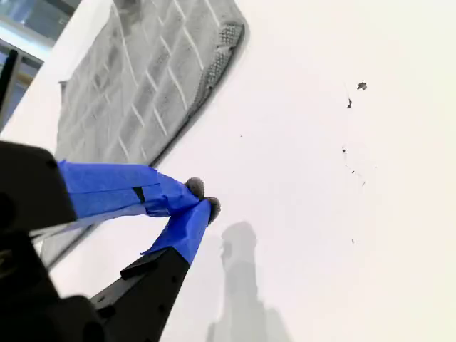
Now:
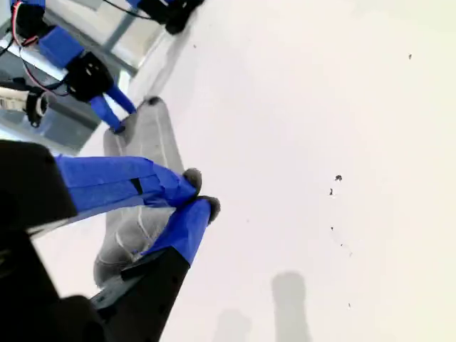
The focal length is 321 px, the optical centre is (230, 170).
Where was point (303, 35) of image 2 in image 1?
out of view
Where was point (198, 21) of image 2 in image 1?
out of view
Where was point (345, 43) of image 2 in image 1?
out of view
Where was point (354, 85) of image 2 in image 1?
out of view
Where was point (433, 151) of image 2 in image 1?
out of view
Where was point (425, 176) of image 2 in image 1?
out of view
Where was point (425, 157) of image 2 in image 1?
out of view
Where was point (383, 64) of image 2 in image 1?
out of view
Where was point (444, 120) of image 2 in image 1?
out of view
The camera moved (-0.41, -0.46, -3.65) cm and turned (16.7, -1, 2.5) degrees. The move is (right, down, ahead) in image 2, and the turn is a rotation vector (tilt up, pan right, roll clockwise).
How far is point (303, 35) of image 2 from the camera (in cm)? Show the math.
Same point in image 1: out of view, so can't triangulate
Depth by eye ≈ 29.2 cm
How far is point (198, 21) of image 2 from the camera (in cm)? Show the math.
Same point in image 1: out of view, so can't triangulate
Depth by eye ≈ 57.5 cm
